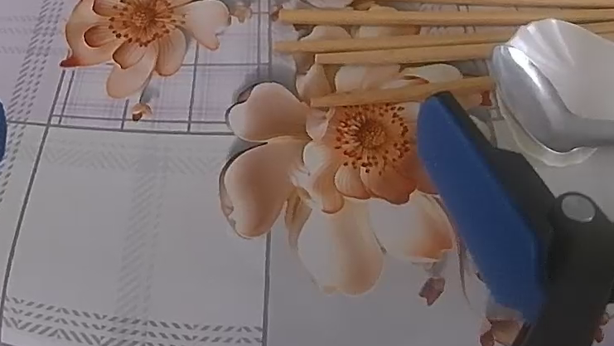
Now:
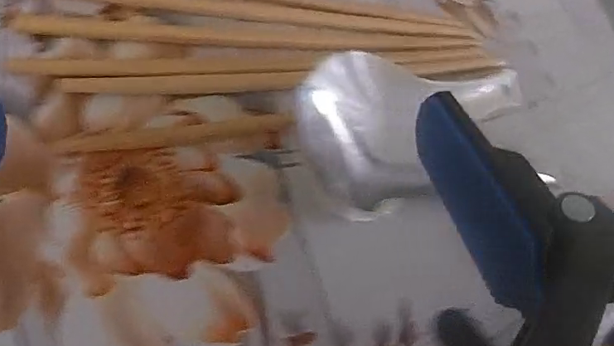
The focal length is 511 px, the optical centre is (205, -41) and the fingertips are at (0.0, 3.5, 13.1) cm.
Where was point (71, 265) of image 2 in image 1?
[315, 189]
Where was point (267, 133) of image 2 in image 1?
[480, 92]
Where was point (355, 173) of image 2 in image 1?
[552, 125]
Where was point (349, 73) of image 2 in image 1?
[546, 41]
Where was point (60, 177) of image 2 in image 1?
[315, 125]
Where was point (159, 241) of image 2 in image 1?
[386, 174]
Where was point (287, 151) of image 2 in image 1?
[495, 107]
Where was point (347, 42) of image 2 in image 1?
[549, 16]
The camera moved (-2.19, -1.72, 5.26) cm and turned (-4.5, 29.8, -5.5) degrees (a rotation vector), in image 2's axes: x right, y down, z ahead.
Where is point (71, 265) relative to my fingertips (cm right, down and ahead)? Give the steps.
Match in image 1: (315, 189)
Lens distortion: too large to triangulate
Depth ~ 12.7 cm
Right of the camera ~ -3.9 cm
Down from the camera ~ 9.0 cm
From the fingertips = (right, down, depth) - fingertips = (-3.9, 9.0, 12.7) - (0.0, 3.5, 13.1) = (-3.9, 5.5, -0.4) cm
Would closing now pinch that exact spot? no
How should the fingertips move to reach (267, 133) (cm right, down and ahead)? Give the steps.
Match in image 1: (480, 92)
Lens distortion: too large to triangulate
Depth ~ 18.3 cm
Right of the camera ~ 2.3 cm
Down from the camera ~ 6.5 cm
From the fingertips = (right, down, depth) - fingertips = (2.3, 6.5, 18.3) - (0.0, 3.5, 13.1) = (2.3, 3.0, 5.2) cm
Would closing now pinch that exact spot? no
